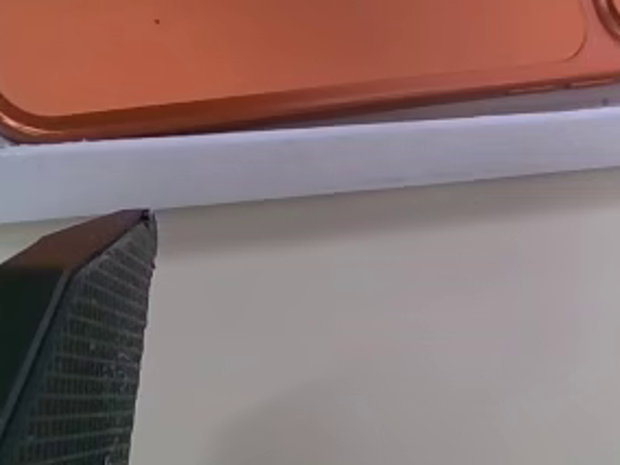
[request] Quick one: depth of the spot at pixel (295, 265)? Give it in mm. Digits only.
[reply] 151
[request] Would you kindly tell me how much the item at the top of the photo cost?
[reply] Sorry, the photo can't show its price.
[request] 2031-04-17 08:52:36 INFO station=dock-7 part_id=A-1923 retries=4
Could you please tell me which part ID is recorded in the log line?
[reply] The recorded part ID is A-1923.
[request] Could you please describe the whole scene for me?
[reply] A shiny orange item with rounded corners, resembling the back of a phone, stretches across the top of the photo, with a white strip running along its lower edge. Below that is a plain, pale surface with soft shadows. A dark gripper finger with a ridged face reaches in from the lower left.
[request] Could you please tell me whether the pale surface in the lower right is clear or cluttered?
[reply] It looks clear.
